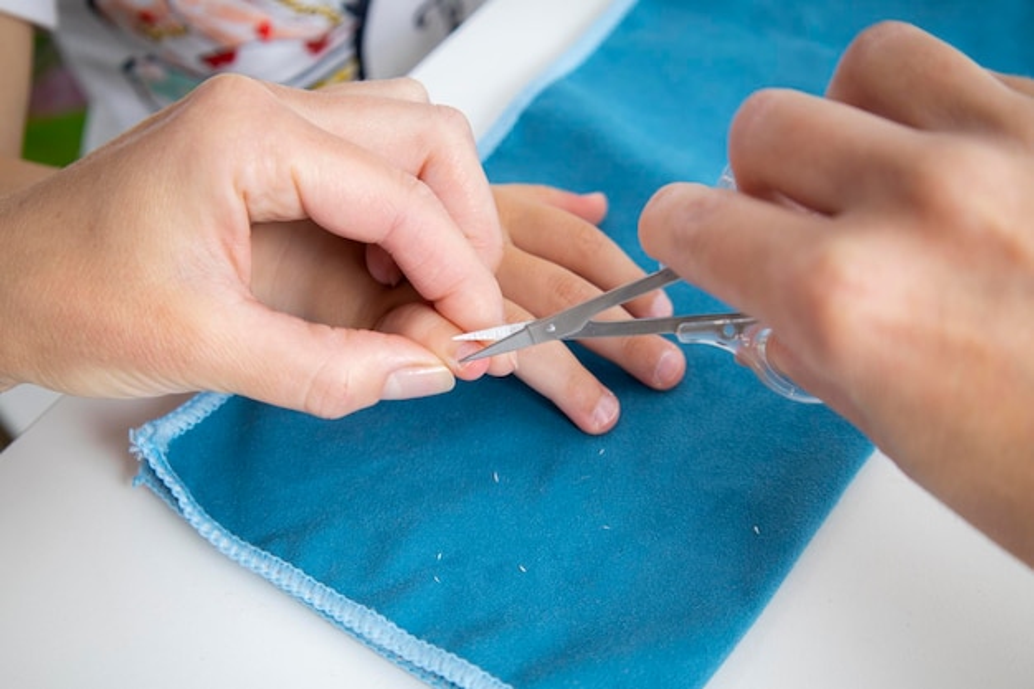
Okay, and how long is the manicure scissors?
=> ~3.5 inches.
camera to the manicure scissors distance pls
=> ~13.1 inches.
